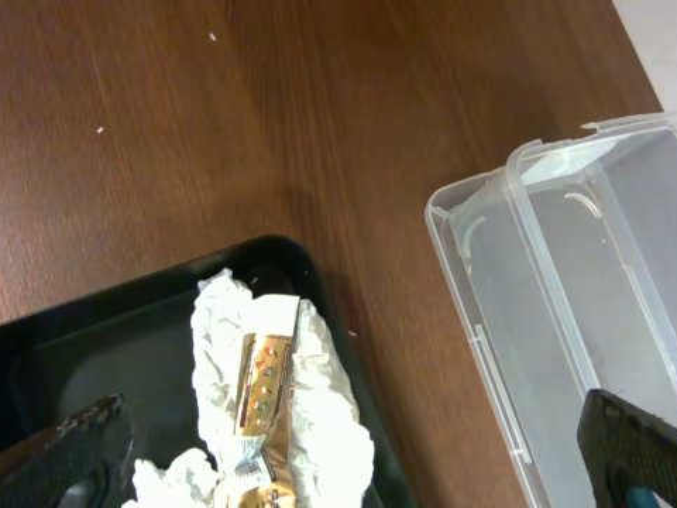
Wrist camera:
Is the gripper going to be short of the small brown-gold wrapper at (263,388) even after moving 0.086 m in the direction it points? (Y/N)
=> Y.
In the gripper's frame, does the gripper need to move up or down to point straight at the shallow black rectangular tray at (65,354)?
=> Down.
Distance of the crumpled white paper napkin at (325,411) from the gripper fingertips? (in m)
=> 0.191 m.
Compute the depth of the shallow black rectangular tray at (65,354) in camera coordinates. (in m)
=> 0.263 m.
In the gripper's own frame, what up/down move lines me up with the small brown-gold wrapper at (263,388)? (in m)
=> Down: 0.109 m.
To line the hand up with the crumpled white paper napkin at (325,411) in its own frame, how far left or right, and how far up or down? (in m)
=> Left: 0.021 m and down: 0.133 m.
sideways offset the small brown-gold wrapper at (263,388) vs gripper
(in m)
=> Left: 0.054 m.
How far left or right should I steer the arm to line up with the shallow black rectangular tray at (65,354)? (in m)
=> Left: 0.170 m.
